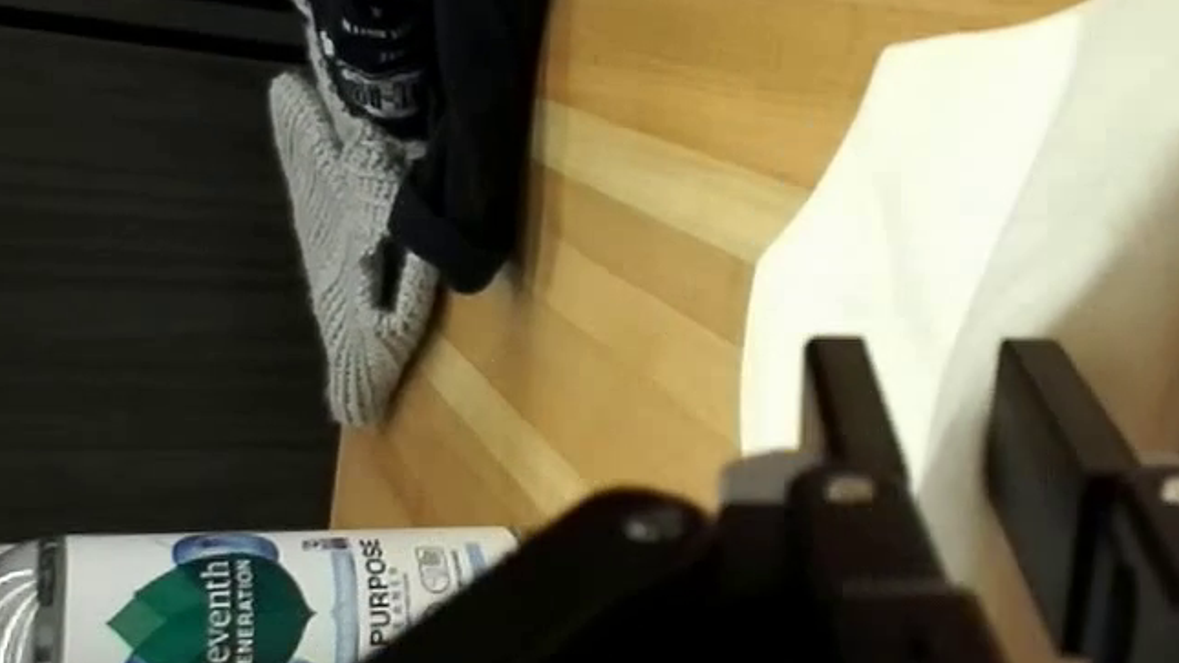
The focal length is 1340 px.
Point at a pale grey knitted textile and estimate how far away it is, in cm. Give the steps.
Location: (342, 157)
Edge pixels: (334, 98), (393, 390)
Span in the image = sqrt((393 - 334)^2 + (390 - 98)^2) = 298 px
True span: about 15.4 cm
Depth = focal length * true span / span in the image = 1340 * 15.4 / 298 = 69.2 cm
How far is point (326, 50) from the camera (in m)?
0.662
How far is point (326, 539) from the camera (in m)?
0.488
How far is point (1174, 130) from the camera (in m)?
0.188
